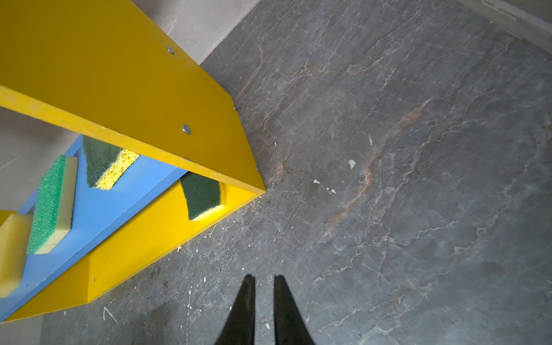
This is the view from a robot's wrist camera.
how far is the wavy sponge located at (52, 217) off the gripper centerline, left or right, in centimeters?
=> left 26 cm
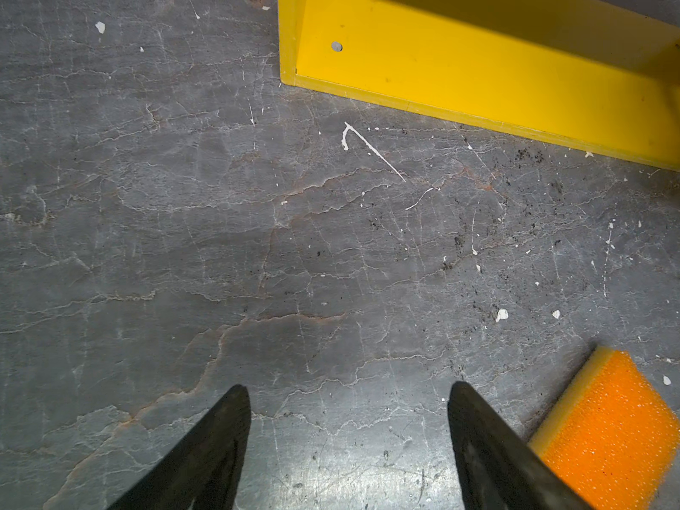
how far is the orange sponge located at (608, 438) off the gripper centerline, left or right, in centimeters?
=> right 18 cm
